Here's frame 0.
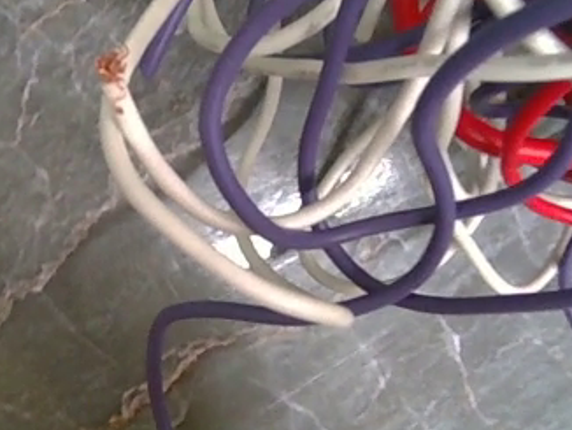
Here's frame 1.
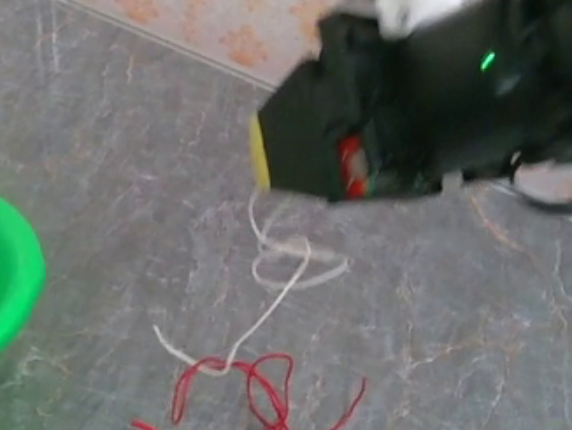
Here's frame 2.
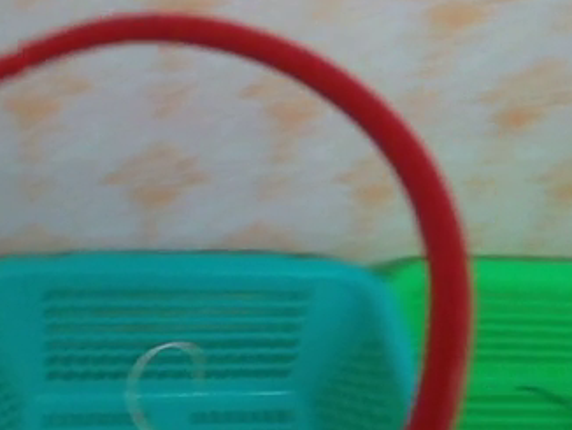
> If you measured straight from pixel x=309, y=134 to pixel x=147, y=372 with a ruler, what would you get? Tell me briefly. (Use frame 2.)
Pixel x=309, y=134 and pixel x=147, y=372 are 0.194 meters apart.
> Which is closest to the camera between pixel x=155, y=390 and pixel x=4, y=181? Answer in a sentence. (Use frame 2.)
Measured from the camera, the closer of pixel x=155, y=390 and pixel x=4, y=181 is pixel x=4, y=181.
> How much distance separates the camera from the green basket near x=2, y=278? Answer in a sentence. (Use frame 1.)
The camera sees the green basket near x=2, y=278 at a depth of 0.354 meters.
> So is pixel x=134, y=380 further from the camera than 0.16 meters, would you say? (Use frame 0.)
nope
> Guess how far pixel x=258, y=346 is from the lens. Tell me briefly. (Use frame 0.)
The photo places pixel x=258, y=346 at a depth of 0.102 meters.
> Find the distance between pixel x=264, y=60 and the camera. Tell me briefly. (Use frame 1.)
The depth of pixel x=264, y=60 is 0.745 meters.
